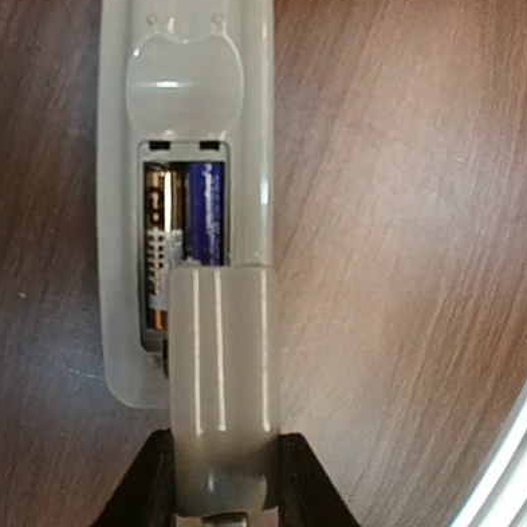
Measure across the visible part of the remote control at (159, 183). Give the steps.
Physical span: about 4.7 cm
Opposite edges: (97, 183), (271, 183)
Span in the image = 271 - 97 = 174 px
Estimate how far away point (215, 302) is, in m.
0.091
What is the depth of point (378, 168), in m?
0.138
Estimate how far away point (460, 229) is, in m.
0.142
